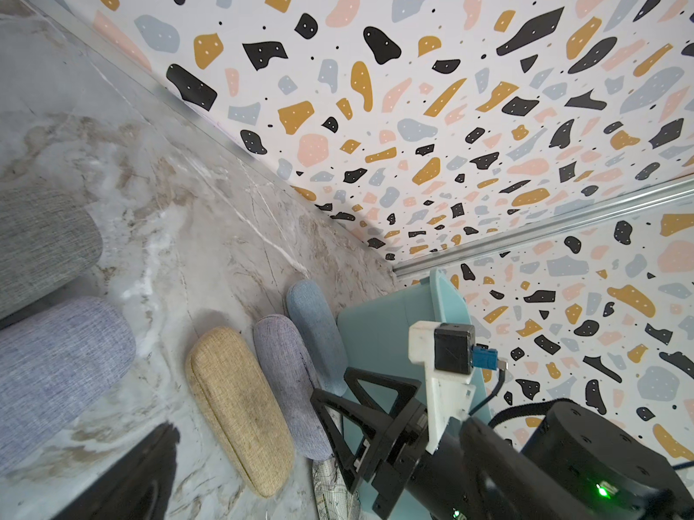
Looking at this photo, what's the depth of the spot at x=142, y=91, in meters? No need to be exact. 0.28 m
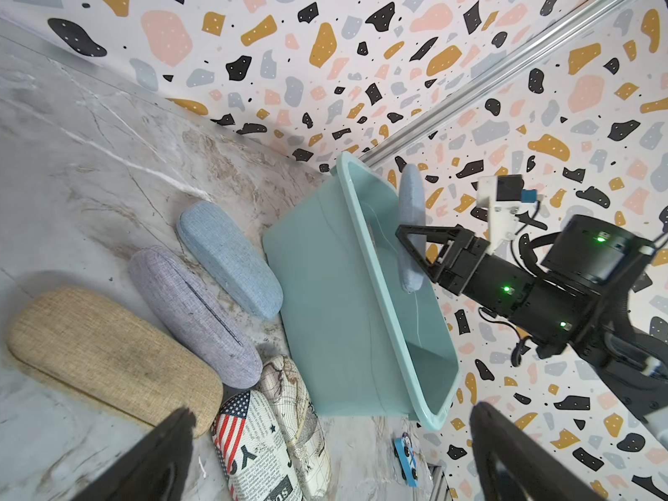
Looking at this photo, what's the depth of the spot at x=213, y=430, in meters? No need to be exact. 0.26 m
